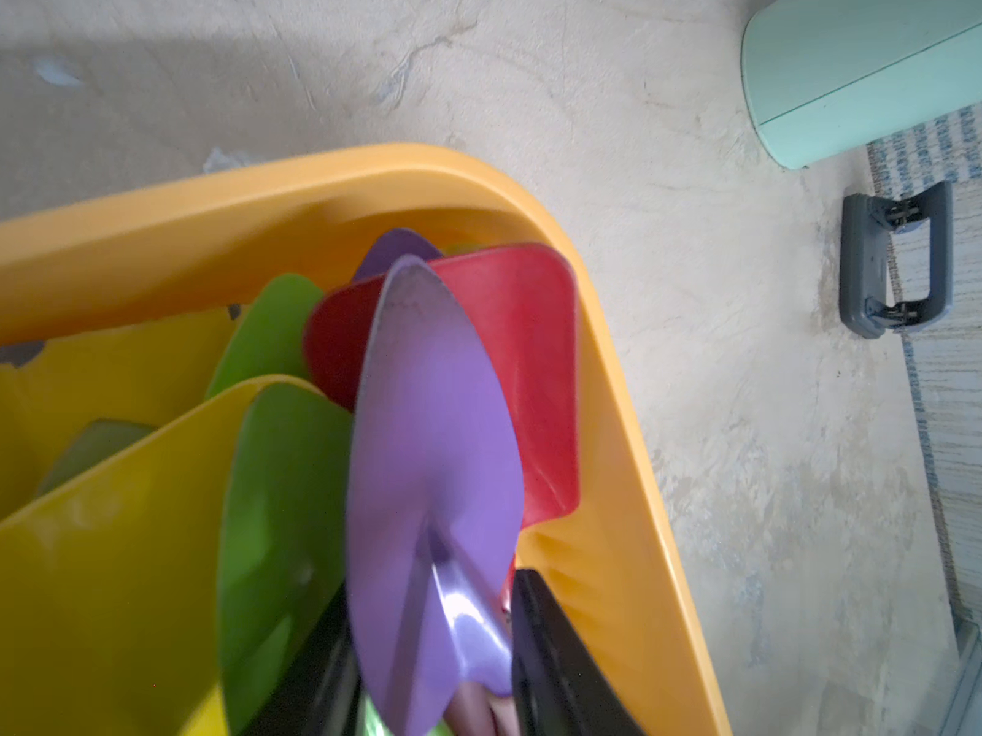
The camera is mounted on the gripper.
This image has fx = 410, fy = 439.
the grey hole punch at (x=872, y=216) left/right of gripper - Right
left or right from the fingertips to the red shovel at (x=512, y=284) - Right
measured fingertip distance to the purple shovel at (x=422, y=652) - 0.021 m
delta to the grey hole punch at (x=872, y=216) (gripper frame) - 0.341 m right, then 0.034 m up, then 0.278 m forward
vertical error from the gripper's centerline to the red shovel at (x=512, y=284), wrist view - 0.059 m up
